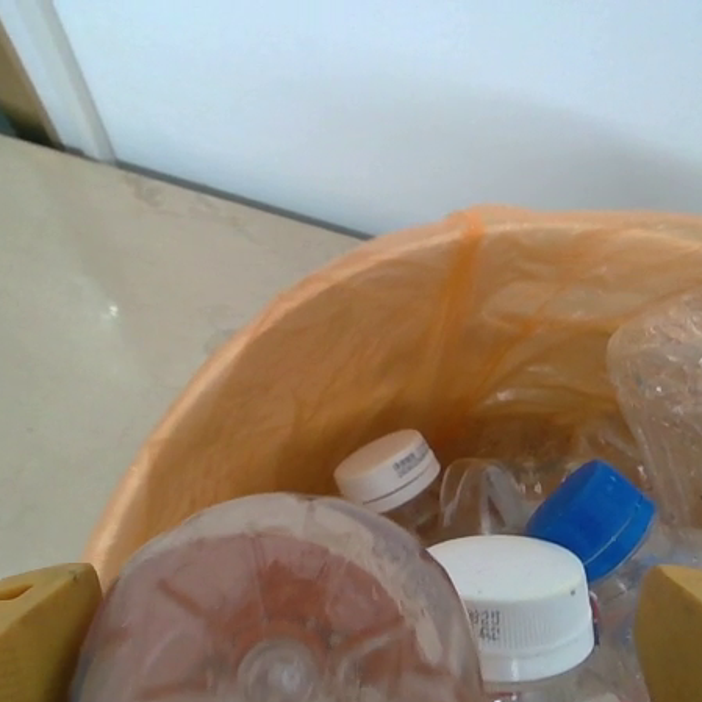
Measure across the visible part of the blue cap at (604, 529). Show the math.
True size ≈ 2.4 cm
Opposite edges: (556, 490), (631, 552)
Apparent size = √((631 - 556)² + (552 - 490)²) = 97 px
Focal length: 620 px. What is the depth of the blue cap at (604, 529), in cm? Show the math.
Depth = focal length · true size / apparent size = 620 · 2.4 / 97 = 15.3 cm
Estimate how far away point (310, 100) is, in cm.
48.2
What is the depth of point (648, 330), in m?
0.194
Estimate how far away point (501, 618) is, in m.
0.131
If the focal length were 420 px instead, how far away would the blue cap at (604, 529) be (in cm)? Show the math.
Depth = focal length · true size / apparent size = 420 · 2.4 / 97 = 10.4 cm
